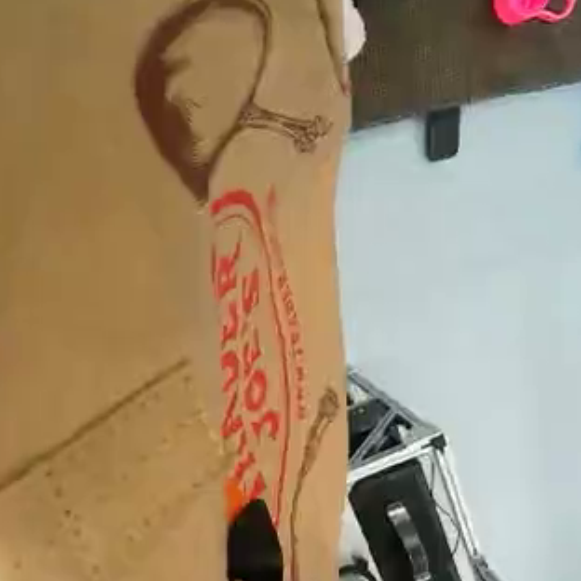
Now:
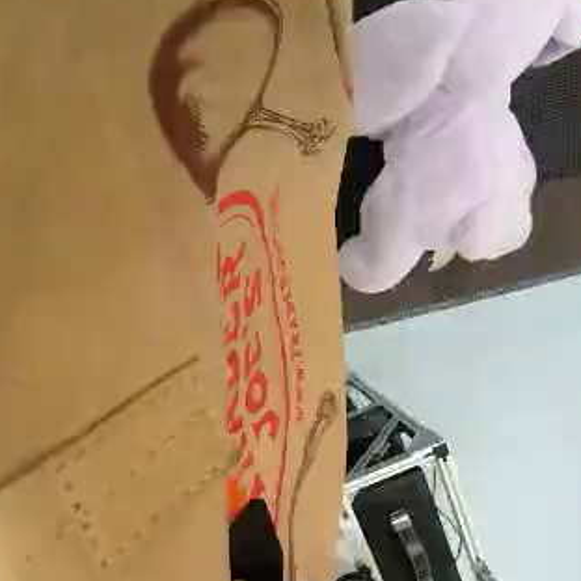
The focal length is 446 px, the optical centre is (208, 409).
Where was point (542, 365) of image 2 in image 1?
[475, 307]
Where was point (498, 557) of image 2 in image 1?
hidden
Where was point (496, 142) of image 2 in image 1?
out of view
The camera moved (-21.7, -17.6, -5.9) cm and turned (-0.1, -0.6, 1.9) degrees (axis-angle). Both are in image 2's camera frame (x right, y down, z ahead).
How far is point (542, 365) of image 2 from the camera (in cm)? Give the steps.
Match in image 1: (475, 307)
Lens distortion: small
With the camera's turn undone = (475, 307) rotated by (0.1, 0.6, -1.9) degrees = (478, 297)
Shift in y = 297 - 365 = -68 px
Pixels from centre = 297 - 409 = -112 px
Depth = (focal length × move down - pixels from centre × move ahead) / shift = (446 × (-17.6) - (-112) × (-5.9)) / (-68) = (-7849.6 - 660.8) / (-68) = -8510.4 / (-68) = 125.2 cm
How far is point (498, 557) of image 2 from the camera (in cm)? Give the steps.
Match in image 1: hidden, so can't triangulate
Depth by eye ≈ 143.3 cm
